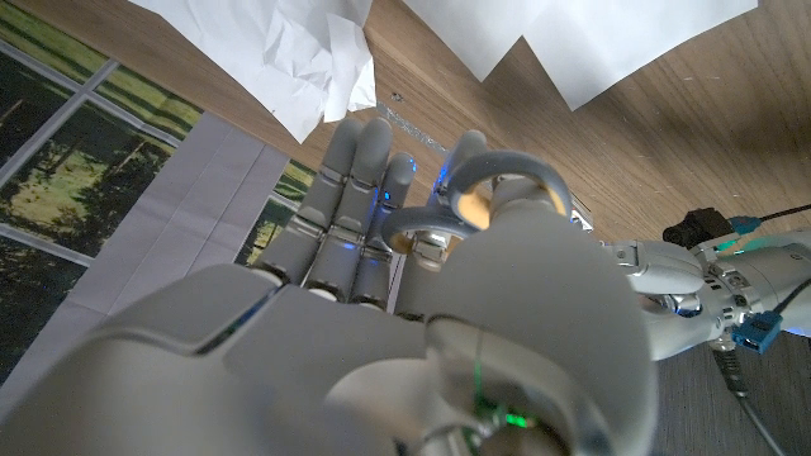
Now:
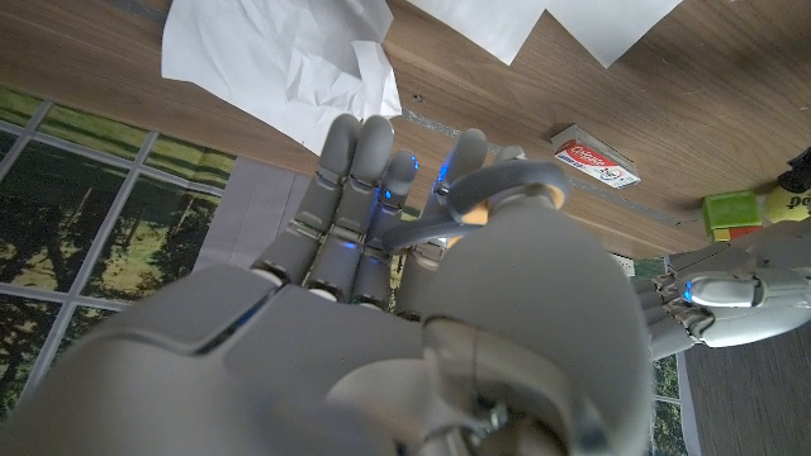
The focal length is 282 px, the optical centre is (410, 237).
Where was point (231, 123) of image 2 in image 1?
[202, 73]
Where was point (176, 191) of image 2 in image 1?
[126, 130]
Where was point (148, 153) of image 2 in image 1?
[102, 82]
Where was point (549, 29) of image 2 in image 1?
[525, 59]
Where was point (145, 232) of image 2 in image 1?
[77, 164]
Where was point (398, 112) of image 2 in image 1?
[372, 103]
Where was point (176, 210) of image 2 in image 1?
[121, 150]
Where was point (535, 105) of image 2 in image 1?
[507, 133]
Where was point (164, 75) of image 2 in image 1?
[131, 0]
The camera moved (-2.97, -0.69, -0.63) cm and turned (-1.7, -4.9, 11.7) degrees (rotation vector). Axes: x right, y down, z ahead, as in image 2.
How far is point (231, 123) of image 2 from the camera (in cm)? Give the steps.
In image 1: (202, 73)
Lens distortion: small, but non-square pixels can throw off triangulation
Estimated depth ≈ 43.6 cm
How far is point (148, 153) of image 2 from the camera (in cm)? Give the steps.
In image 1: (102, 82)
Lens distortion: small, but non-square pixels can throw off triangulation
Estimated depth ≈ 47.1 cm
